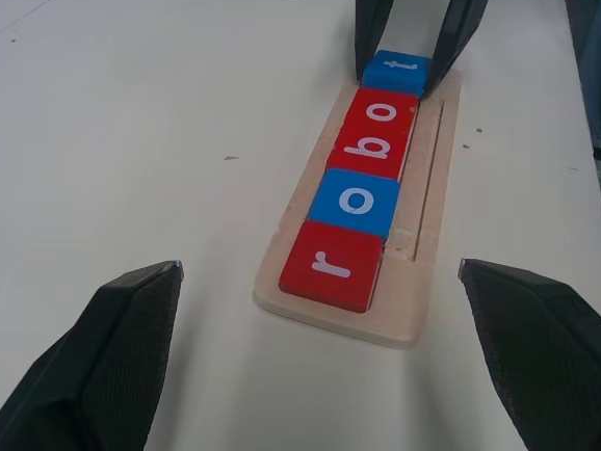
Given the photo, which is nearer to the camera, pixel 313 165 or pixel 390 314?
pixel 390 314

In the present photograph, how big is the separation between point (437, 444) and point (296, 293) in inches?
2.56

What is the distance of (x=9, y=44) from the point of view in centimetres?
30.8

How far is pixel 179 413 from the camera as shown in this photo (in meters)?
0.13

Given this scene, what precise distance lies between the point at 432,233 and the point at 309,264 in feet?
0.18

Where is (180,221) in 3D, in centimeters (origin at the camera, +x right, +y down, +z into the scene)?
(-5.4, -0.1, 18.5)

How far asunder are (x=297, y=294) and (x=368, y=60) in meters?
0.14

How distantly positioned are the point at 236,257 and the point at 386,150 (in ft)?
0.27

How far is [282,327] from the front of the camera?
150 millimetres

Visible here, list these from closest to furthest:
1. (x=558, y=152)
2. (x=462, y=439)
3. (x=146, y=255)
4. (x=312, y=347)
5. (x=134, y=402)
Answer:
(x=134, y=402) → (x=462, y=439) → (x=312, y=347) → (x=146, y=255) → (x=558, y=152)

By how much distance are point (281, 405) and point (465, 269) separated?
2.88 inches

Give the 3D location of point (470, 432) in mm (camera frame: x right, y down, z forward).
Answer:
(53, 64, 125)

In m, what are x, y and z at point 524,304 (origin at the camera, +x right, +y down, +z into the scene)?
(0.042, 0.015, 0.078)

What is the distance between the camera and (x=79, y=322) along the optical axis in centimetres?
6.7

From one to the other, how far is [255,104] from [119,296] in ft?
0.62

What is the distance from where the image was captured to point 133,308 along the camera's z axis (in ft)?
0.24

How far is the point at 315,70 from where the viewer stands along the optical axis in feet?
0.86

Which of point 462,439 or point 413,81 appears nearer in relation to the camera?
point 462,439

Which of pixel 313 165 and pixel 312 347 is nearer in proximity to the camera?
pixel 312 347

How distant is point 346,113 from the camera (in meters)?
0.23

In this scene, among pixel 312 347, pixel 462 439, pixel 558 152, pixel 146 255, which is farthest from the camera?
pixel 558 152

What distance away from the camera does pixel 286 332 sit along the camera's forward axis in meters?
0.15

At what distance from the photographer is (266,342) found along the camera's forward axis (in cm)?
14.6
